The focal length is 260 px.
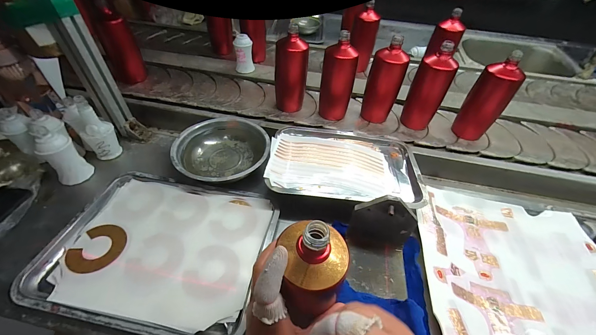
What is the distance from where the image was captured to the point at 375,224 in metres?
0.442

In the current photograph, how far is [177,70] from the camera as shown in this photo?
82.8 centimetres

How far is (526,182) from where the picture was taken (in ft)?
1.993

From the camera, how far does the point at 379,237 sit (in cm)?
44.1

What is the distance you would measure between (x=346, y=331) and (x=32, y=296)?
447mm

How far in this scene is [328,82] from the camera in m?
0.630

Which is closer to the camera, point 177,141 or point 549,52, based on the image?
point 177,141

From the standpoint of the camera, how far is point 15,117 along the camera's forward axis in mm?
516

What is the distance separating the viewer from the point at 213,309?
1.182 feet

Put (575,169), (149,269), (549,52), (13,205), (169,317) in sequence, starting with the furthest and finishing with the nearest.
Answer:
(549,52)
(575,169)
(13,205)
(149,269)
(169,317)

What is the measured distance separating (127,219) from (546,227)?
0.792 m

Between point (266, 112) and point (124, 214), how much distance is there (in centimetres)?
40.0

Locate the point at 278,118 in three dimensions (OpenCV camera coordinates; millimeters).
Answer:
(-51, -130, 668)

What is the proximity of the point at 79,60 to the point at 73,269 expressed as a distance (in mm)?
387

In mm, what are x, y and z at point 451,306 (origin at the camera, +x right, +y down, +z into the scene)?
(223, 203, 371)

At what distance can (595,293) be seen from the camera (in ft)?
1.353

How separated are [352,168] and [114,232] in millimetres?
454

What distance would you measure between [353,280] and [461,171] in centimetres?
41.8

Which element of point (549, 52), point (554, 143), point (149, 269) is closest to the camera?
point (149, 269)

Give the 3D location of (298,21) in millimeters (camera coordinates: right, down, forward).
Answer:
(1, -675, 1181)

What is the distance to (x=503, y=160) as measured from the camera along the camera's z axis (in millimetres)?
604

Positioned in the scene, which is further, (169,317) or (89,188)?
(89,188)

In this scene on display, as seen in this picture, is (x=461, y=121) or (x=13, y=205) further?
(x=461, y=121)
